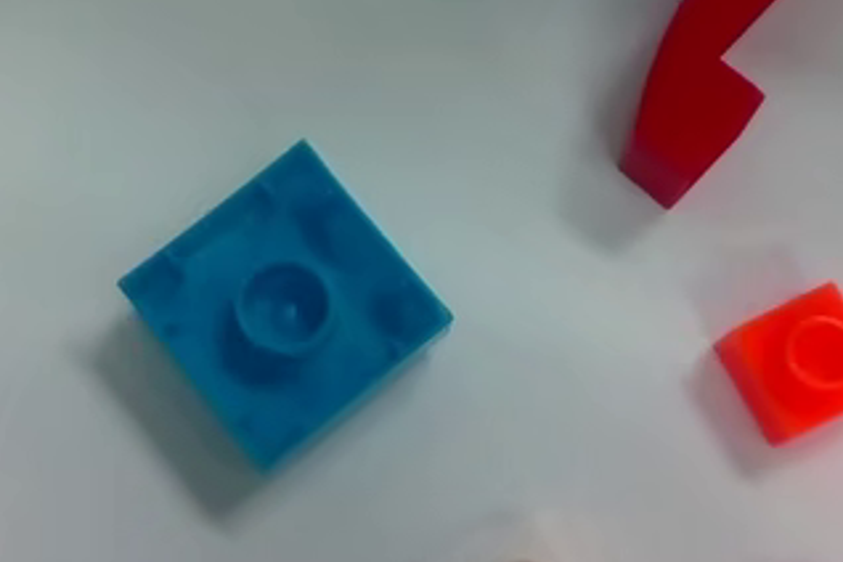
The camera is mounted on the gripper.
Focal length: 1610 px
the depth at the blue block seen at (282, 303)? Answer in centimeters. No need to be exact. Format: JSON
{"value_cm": 21}
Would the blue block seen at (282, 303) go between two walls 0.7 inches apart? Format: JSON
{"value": false}
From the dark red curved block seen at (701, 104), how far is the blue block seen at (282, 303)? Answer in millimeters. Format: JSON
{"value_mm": 61}
